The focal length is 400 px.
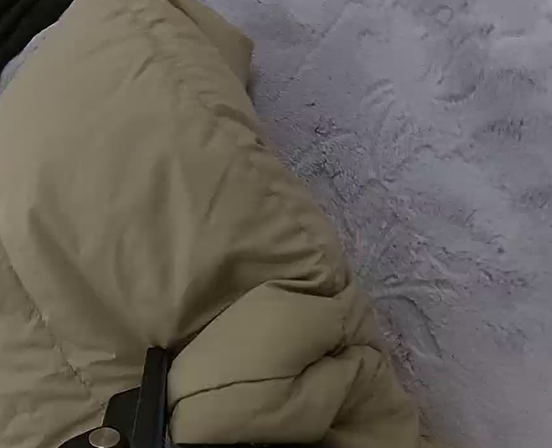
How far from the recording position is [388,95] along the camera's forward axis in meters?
0.102

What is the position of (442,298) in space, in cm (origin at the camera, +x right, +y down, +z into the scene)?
(4.3, 1.7, 9.1)

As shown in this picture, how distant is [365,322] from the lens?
86 millimetres

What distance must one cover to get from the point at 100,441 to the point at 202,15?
12.1 centimetres

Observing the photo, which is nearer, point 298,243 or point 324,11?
point 298,243

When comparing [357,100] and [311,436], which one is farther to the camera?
[357,100]

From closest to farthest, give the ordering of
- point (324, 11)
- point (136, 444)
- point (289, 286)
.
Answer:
point (136, 444) → point (289, 286) → point (324, 11)

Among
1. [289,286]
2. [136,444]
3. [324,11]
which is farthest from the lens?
[324,11]

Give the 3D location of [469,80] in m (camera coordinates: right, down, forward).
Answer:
(0.055, -0.039, 0.093)

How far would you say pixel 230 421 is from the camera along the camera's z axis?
0.230 feet

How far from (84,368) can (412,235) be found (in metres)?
0.106

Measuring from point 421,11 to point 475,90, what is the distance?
3.0 centimetres

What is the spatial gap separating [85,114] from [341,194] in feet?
0.253

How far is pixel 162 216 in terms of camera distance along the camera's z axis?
0.095 metres

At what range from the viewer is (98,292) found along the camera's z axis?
0.102 meters

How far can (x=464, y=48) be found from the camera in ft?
0.307

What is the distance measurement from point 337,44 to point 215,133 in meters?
0.051

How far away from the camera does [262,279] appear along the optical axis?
91 millimetres

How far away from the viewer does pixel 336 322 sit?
0.081m

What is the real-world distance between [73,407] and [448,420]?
0.381 feet

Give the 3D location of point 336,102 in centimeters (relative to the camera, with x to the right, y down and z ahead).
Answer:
(1.9, -3.5, 11.0)

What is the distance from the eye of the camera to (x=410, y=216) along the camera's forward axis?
9.7 cm
